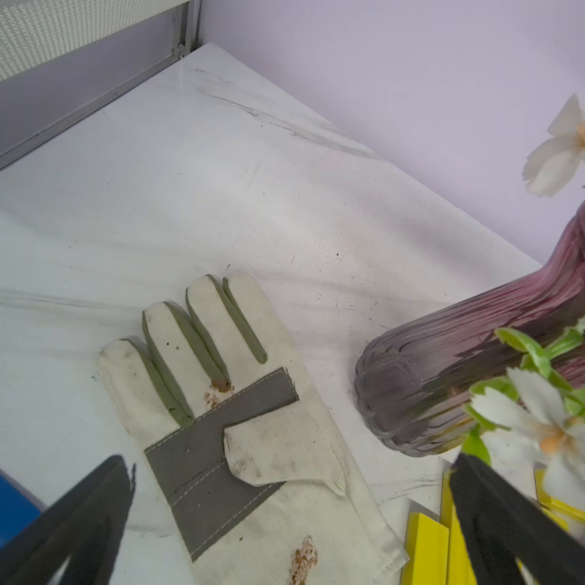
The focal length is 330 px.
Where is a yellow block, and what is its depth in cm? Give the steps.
Location: (426, 539)
Opposite edges: (405, 548), (447, 552)
Size in pixels = sqrt((447 - 405)**2 + (552 - 548)**2) = 42 px
Actual size ~ 3.4 cm
Distance from the camera = focal length * actual size / size in pixels = 330 * 3.4 / 42 = 26.7 cm
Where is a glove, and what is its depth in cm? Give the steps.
Location: (221, 409)
Opposite edges: (167, 498), (328, 411)
Size in pixels = sqrt((328 - 167)**2 + (498 - 411)**2) = 183 px
Actual size ~ 13.5 cm
Distance from the camera = focal length * actual size / size in pixels = 330 * 13.5 / 183 = 24.3 cm
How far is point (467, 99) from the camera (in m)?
0.430
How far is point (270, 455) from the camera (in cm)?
25.0
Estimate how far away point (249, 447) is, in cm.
24.7
